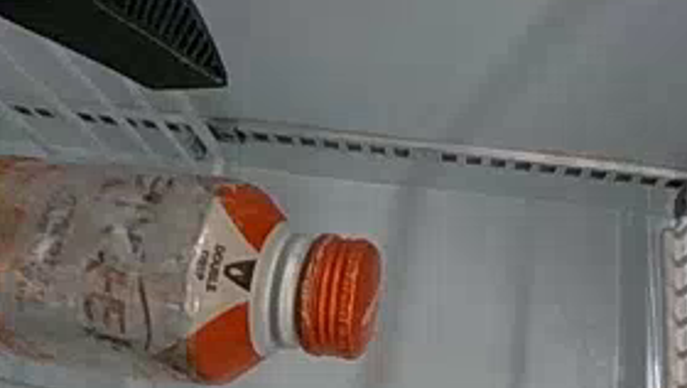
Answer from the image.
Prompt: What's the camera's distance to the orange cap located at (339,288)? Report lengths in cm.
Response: 15.1 cm

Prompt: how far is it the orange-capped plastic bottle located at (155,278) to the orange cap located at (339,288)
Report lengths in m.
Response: 0.049 m

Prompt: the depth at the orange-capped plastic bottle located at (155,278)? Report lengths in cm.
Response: 14.2 cm

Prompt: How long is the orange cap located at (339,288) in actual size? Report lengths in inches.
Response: 1.3 in

